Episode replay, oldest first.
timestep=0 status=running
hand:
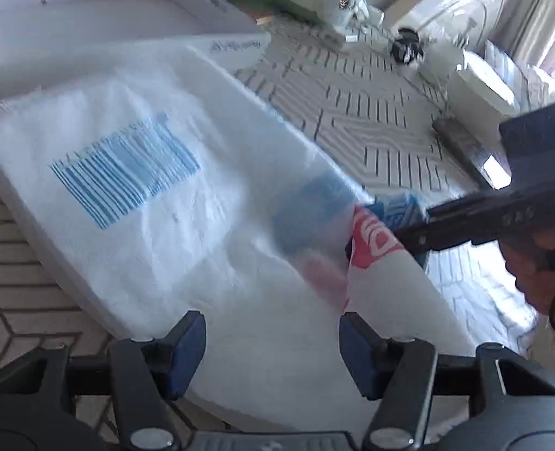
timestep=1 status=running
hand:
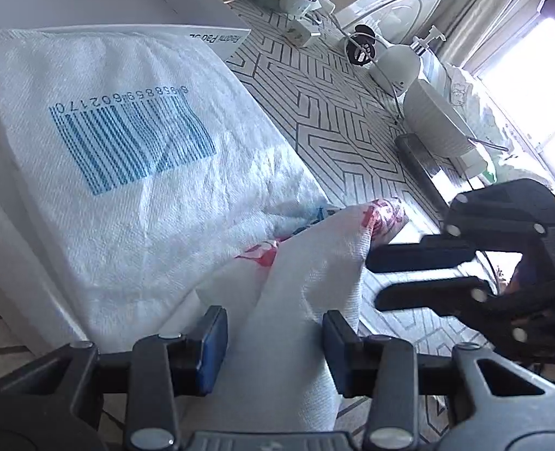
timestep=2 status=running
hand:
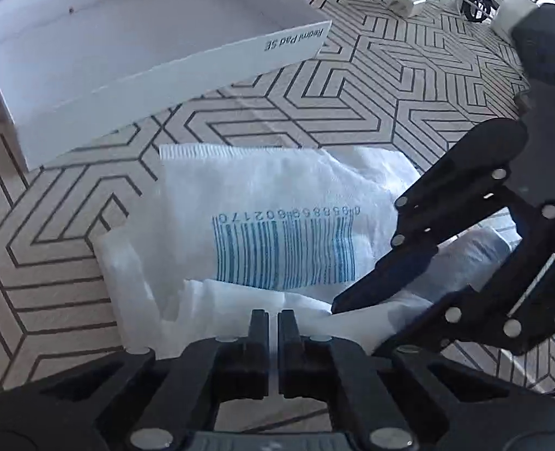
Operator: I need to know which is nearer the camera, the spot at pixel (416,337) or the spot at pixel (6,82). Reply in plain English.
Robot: The spot at pixel (416,337) is nearer.
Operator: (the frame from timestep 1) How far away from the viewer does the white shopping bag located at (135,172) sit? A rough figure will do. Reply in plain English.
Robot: 15cm from the camera.
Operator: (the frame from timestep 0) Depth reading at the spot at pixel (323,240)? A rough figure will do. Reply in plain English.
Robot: 26cm or so.
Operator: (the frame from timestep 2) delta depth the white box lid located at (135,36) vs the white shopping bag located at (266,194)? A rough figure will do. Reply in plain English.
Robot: Approximately 10cm.
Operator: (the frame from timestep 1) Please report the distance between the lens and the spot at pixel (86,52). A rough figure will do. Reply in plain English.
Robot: 15cm, roughly.
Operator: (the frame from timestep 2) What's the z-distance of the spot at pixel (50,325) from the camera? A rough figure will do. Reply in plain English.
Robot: It's 18cm away.
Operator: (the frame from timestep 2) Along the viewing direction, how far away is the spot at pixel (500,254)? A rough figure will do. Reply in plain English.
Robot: I'd estimate 18cm.
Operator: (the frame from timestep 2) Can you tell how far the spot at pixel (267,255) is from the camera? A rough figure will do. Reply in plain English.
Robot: Roughly 20cm.
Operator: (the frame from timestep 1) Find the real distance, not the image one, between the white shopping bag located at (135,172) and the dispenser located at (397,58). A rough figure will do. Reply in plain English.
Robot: Best guess: 60cm.
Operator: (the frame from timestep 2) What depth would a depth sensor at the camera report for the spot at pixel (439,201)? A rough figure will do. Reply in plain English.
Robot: I'd say 20cm.
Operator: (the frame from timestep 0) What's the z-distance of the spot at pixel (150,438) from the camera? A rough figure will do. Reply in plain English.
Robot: About 6cm.
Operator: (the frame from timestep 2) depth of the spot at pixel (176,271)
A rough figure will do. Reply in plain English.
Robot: Roughly 18cm.
